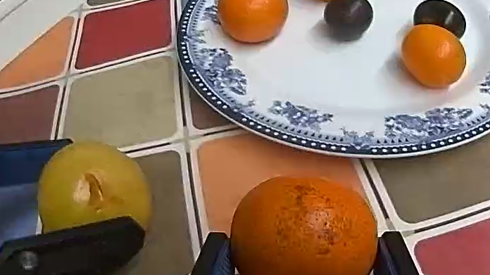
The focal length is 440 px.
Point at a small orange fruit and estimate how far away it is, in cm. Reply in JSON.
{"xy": [252, 3], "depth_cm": 23.1}
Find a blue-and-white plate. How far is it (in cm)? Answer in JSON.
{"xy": [306, 89], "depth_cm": 22.2}
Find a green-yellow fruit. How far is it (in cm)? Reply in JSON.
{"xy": [87, 181], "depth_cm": 14.0}
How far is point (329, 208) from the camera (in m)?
0.107
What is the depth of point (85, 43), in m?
0.269
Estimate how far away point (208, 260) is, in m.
0.101
